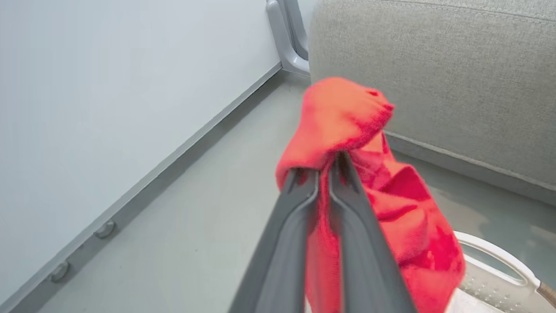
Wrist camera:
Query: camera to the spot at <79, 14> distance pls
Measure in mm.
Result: Roughly 411 mm
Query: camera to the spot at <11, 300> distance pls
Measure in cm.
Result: Roughly 49.4 cm
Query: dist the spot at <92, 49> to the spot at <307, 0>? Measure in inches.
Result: Roughly 21.6 in
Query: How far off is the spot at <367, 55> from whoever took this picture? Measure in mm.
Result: Roughly 385 mm
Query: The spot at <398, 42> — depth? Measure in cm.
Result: Roughly 34.8 cm
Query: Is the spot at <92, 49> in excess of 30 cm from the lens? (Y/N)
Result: Y
